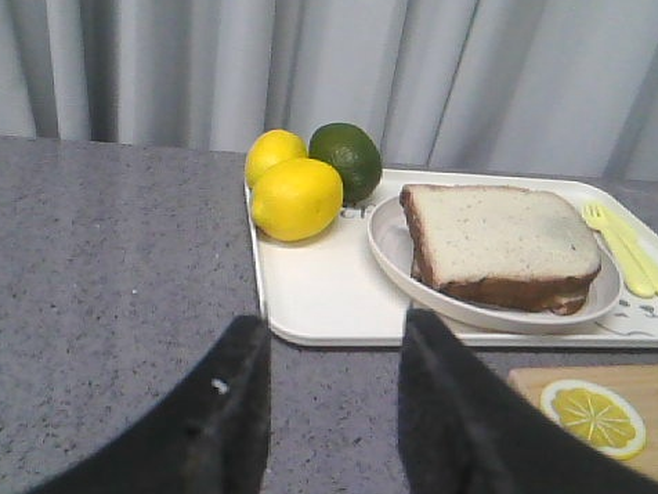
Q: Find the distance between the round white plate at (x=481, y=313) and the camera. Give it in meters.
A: 0.450 m
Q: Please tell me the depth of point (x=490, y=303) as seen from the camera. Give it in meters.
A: 0.485 m
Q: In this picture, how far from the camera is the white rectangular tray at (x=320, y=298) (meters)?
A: 0.487 m
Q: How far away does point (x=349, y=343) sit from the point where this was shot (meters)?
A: 0.439 m
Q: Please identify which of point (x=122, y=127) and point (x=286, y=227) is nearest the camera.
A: point (x=286, y=227)
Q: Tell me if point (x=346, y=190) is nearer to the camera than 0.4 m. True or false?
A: false
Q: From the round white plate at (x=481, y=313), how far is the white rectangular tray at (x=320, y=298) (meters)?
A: 0.113 m
